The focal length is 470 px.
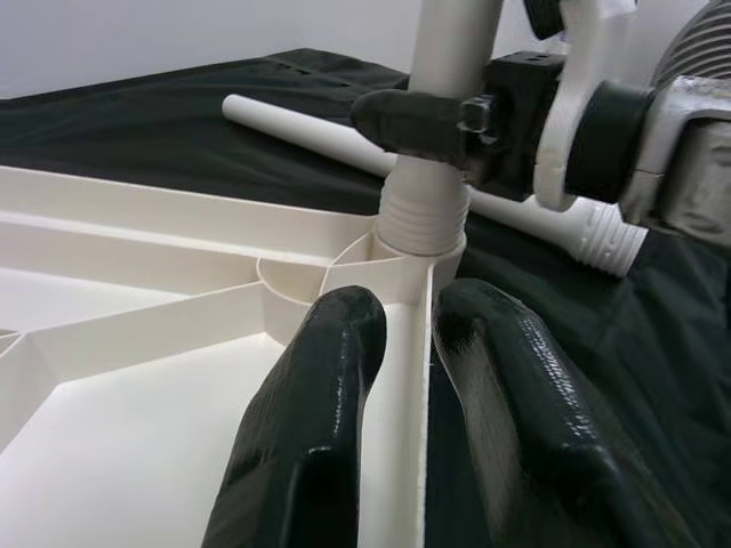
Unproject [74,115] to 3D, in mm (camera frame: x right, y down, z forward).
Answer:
(-268, -143, 422)

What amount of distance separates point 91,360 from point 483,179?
18.4 cm

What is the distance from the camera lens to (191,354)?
0.701ft

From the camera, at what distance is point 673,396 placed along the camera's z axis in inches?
9.52

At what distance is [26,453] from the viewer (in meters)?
0.170

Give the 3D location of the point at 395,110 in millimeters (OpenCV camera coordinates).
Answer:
(12, -71, 204)

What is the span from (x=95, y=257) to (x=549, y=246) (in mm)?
293

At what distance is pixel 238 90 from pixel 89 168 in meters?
0.243

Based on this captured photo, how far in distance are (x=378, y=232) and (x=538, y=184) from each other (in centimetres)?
9.8

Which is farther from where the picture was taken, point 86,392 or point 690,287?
point 690,287

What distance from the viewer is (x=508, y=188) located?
196mm

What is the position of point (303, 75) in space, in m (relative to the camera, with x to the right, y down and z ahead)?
(-0.089, -0.267, 0.631)

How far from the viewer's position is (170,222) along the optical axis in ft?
0.822

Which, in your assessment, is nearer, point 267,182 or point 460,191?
point 460,191

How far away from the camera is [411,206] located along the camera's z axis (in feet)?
0.770

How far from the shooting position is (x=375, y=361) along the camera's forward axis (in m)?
0.090

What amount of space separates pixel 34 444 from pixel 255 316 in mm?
99

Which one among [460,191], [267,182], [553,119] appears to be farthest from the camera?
[267,182]

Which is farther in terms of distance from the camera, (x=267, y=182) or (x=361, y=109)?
(x=267, y=182)

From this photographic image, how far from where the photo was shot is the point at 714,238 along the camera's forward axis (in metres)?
0.157

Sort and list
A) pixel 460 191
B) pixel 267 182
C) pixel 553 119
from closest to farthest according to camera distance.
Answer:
pixel 553 119 < pixel 460 191 < pixel 267 182

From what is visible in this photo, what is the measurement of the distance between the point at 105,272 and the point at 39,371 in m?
0.082

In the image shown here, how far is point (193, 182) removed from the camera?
359 millimetres
